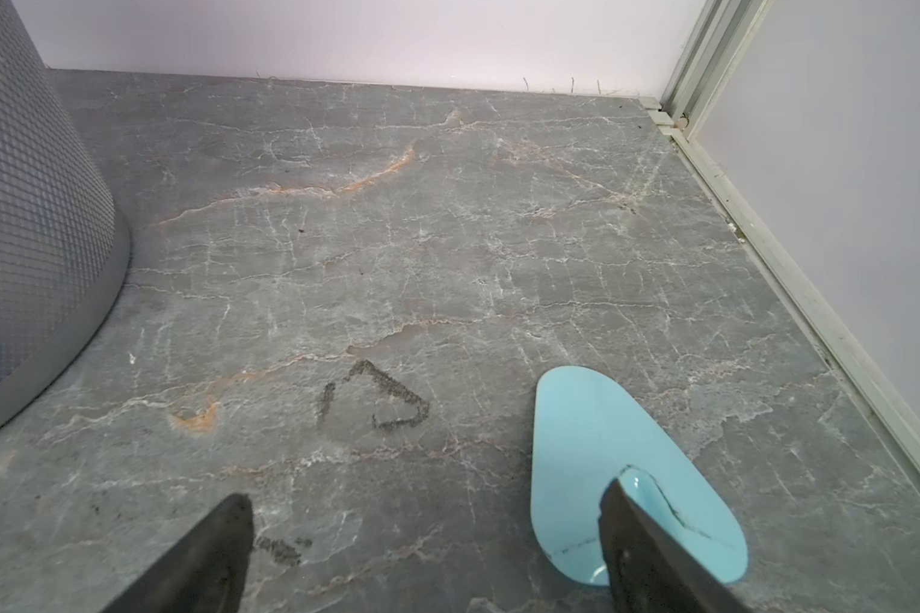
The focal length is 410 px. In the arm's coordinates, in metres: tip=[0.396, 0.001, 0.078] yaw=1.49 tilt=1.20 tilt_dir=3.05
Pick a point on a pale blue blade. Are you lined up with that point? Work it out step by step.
Pale blue blade: pixel (597, 441)
Going straight down, the gripper lands at: (416, 574)
Gap right in the image ≈ 0.071 m
Gap up in the image ≈ 0.039 m
Image right, in the arm's axes = (cos(yaw), sin(yaw)) = (cos(1.49), sin(1.49)) = (0.081, 0.997)
Image up, in the arm's axes = (-sin(yaw), cos(yaw)) = (-0.997, 0.081)
Move = gap right × image right + gap up × image up = 0.071 × (0.081, 0.997) + 0.039 × (-0.997, 0.081) = (-0.033, 0.074) m
Goal = tip + move = (0.396, 0.001) + (-0.033, 0.074) = (0.363, 0.075) m
Distance to move = √((-0.033)² + 0.074²) = 0.081 m
Lined up (within 0.02 m)? 0.081 ≥ 0.02, so no
